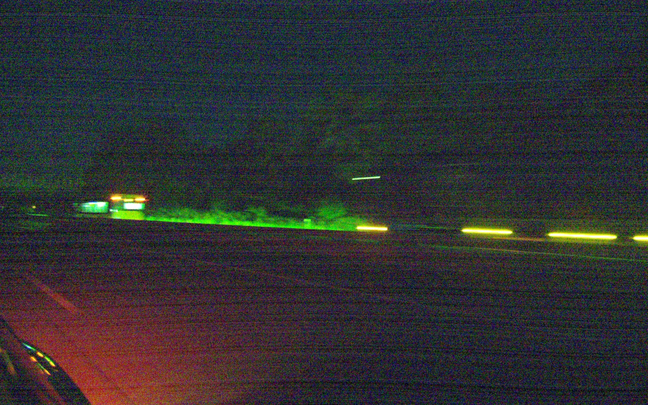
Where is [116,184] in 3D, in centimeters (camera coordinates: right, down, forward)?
(-3769, -311, 6285)

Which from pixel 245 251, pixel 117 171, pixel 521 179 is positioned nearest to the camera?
pixel 245 251

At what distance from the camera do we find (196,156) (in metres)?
67.1

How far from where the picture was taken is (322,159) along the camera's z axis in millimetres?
45632

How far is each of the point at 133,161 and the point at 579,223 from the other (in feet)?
224

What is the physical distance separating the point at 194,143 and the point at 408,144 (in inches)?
1836

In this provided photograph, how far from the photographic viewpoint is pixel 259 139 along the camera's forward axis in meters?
57.3

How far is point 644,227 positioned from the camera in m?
9.88

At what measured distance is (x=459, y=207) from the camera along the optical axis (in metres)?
13.4

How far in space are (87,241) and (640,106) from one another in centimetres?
3481

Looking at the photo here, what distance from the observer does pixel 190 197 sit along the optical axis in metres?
57.6

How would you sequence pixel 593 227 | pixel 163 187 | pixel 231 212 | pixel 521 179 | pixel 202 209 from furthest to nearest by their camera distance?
pixel 163 187, pixel 202 209, pixel 231 212, pixel 521 179, pixel 593 227

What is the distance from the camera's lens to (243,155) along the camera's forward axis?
194 feet

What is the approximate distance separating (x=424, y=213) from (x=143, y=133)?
6872 centimetres

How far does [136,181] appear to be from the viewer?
212 feet

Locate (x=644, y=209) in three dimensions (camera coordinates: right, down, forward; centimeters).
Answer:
(955, 23, 989)

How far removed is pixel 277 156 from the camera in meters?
55.8

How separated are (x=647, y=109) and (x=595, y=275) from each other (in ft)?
78.6

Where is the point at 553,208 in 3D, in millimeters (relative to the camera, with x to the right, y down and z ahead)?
(7924, 228, 11376)

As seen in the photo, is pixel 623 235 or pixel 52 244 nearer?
pixel 623 235

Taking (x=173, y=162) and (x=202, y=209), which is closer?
(x=202, y=209)

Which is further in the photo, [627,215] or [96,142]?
[96,142]

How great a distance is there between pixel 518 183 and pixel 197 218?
136ft
